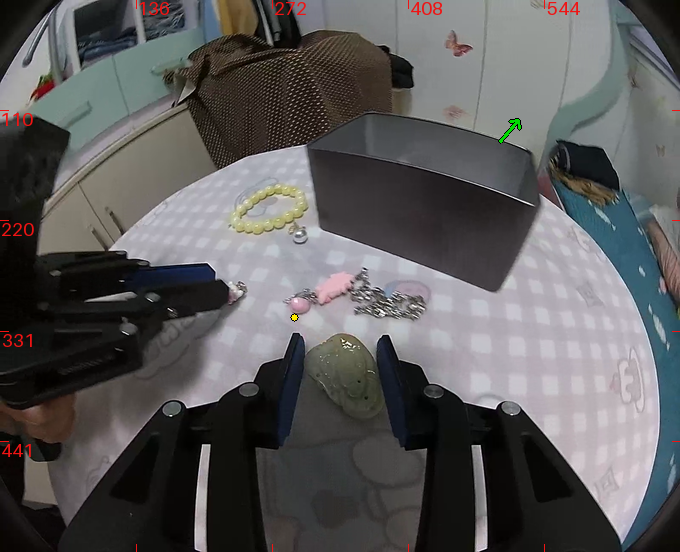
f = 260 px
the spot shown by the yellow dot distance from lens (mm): 151
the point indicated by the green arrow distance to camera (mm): 835
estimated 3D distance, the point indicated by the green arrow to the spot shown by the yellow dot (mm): 1313
